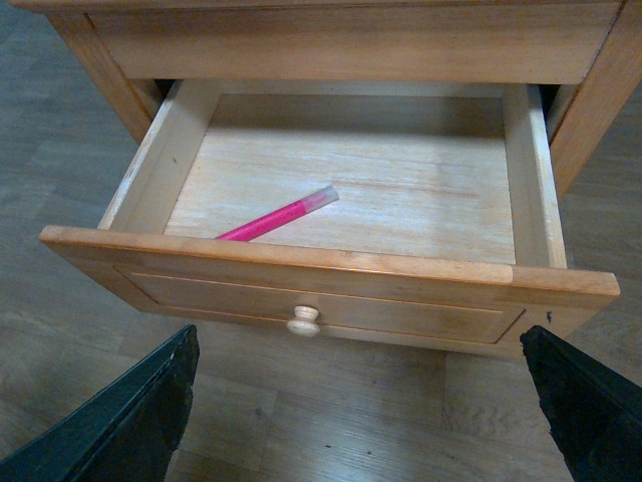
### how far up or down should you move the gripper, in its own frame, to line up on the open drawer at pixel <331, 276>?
0.069 metres down

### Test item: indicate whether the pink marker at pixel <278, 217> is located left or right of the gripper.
left

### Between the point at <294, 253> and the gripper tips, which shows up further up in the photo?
the point at <294, 253>

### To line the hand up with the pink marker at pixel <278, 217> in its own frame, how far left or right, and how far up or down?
0.050 metres left; 0.096 metres down

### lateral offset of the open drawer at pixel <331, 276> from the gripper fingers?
0.002 metres left

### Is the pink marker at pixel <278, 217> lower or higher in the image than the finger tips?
higher

